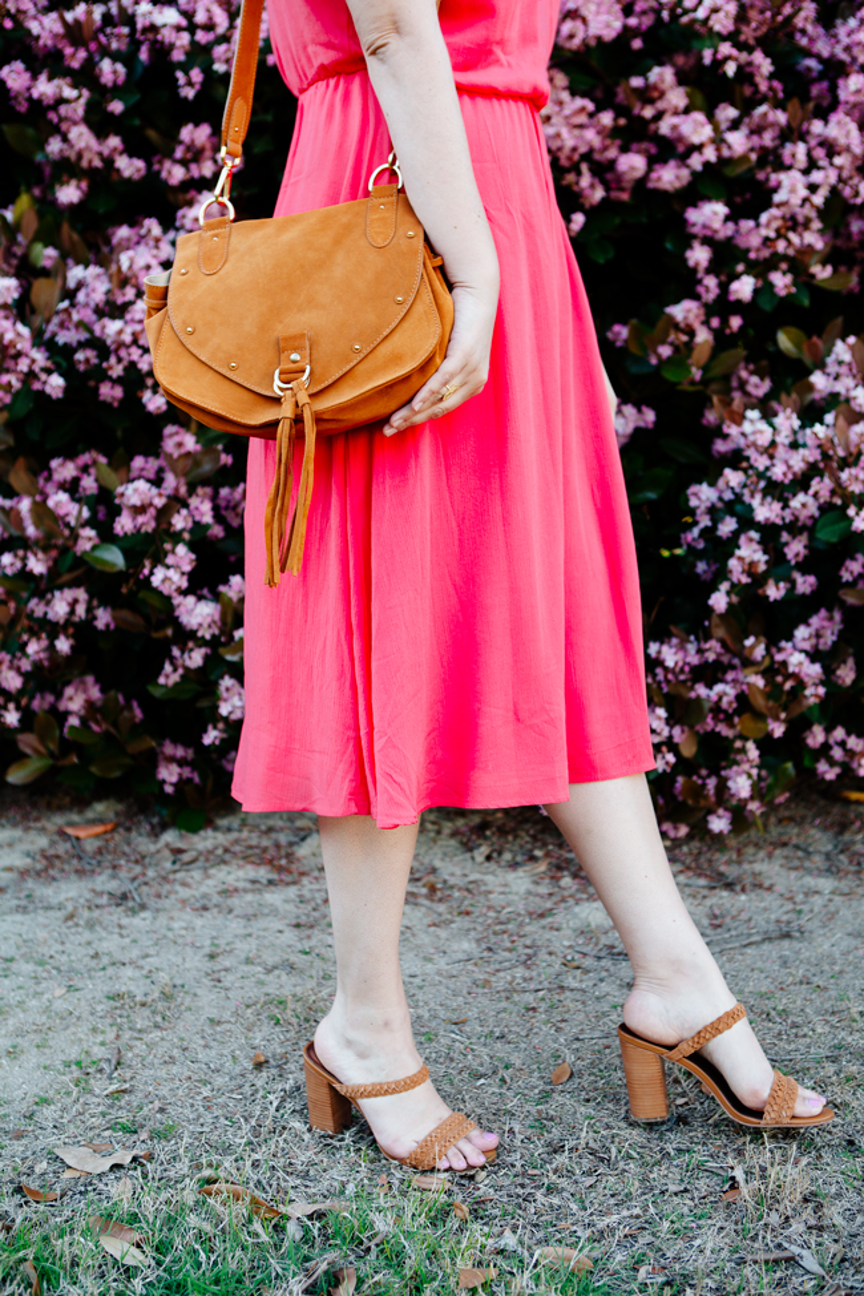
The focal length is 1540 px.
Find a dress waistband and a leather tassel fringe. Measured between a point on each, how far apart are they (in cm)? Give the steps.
Dress waistband: pixel (460, 88), depth ~ 157.6 cm
Leather tassel fringe: pixel (283, 484), depth ~ 148.1 cm
Offset across the image ~ 45.0 cm
Depth offset = 157.6 - 148.1 = 9.5 cm
Total distance = sqrt(offset across the image**2 + depth offset**2) = sqrt(45.0**2 + 9.5**2) = 46.0 cm
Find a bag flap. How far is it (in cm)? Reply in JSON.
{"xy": [298, 287], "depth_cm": 150.6}
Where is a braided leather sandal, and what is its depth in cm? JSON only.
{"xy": [711, 1078], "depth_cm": 164.1}
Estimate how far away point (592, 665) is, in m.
1.662
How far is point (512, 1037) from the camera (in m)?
1.906
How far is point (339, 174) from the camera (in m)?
1.581
